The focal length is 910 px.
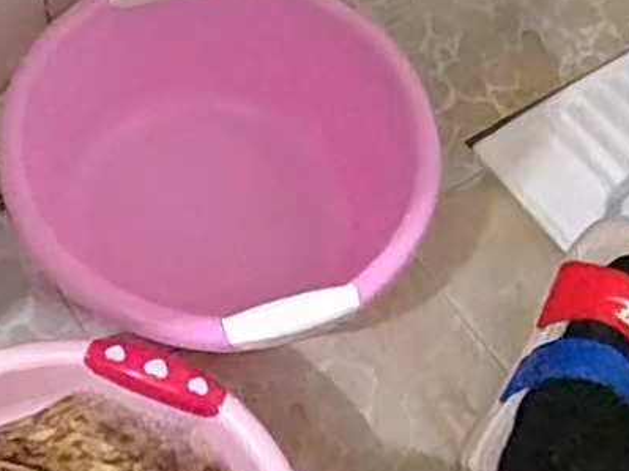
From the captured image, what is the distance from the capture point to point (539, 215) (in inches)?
34.98

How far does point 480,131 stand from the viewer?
0.94 m

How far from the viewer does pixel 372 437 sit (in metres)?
0.77

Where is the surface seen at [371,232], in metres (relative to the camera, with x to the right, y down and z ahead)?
(0.045, -0.003, 0.789)

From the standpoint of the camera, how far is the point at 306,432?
29.82 inches

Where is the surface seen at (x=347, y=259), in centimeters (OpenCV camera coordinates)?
(2.6, 2.0, 80.4)

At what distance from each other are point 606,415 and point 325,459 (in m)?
0.22

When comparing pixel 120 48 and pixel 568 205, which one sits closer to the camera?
pixel 120 48

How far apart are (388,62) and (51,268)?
318 mm

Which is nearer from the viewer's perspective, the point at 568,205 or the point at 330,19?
the point at 330,19

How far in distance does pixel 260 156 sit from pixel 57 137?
183mm

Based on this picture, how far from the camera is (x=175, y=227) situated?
83.2 cm

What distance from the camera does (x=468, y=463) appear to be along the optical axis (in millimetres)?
752

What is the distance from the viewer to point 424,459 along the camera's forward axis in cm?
76.1

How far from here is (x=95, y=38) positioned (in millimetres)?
772

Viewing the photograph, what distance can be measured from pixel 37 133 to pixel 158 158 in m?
0.11

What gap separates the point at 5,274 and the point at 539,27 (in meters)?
0.61

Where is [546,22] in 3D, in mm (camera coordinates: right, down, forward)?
(240, -226, 1002)

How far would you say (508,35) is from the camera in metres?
0.99

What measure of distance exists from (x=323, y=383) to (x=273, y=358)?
48mm
